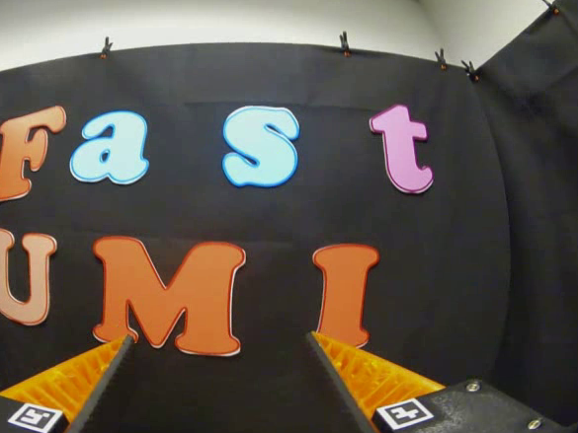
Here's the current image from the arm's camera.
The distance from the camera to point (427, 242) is 75.3cm.
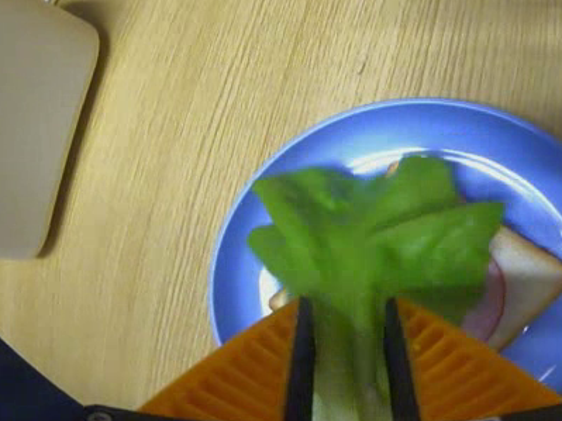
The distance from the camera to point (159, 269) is 30.7cm.
